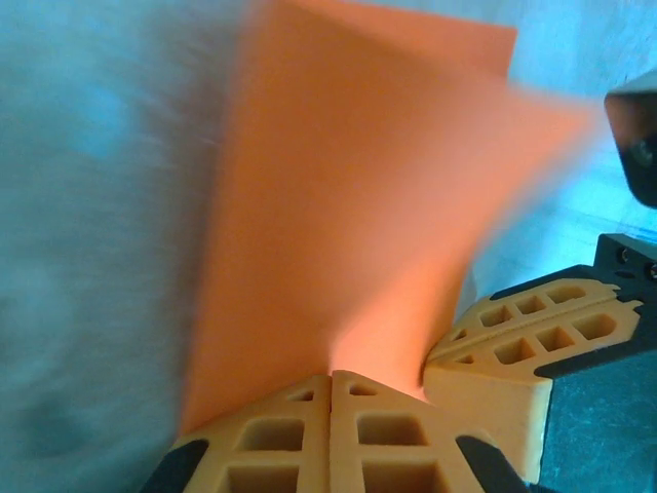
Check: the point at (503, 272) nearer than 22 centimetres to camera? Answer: yes
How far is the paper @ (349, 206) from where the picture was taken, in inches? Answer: I'd say 3.0 inches.
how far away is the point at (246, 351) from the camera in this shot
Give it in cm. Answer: The camera is 7.2 centimetres from the point at (246, 351).
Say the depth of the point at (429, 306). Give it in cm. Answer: The depth is 12.1 centimetres.
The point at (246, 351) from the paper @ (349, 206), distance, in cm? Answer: 3.3 centimetres or so.
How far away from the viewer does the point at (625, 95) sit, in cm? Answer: I'd estimate 12.2 centimetres.
